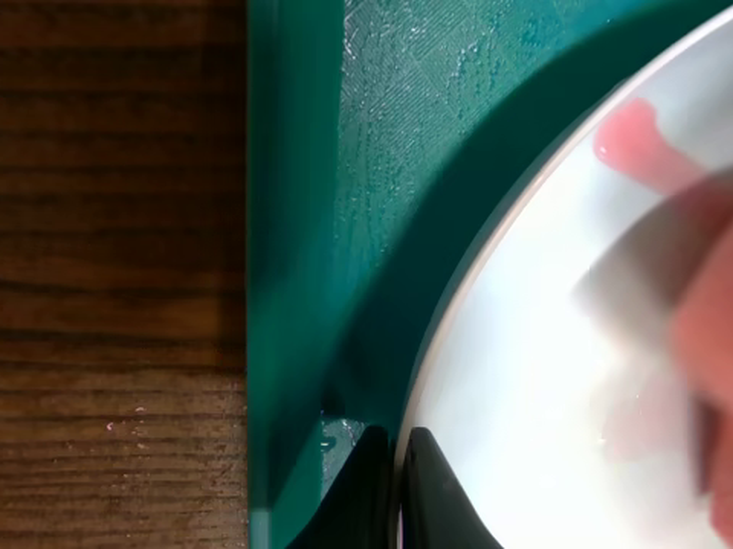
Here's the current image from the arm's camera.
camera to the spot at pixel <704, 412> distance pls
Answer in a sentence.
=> Looking through the camera, the spot at pixel <704, 412> is about 4.6in away.
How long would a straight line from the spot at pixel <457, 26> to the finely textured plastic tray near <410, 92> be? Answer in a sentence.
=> The vector from the spot at pixel <457, 26> to the finely textured plastic tray near <410, 92> has a length of 0.5in.
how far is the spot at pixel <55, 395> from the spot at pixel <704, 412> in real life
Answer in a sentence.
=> The estimated distance from the spot at pixel <55, 395> to the spot at pixel <704, 412> is 5.6in.
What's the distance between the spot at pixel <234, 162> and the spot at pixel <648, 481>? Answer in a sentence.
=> The spot at pixel <234, 162> and the spot at pixel <648, 481> are 4.9in apart.
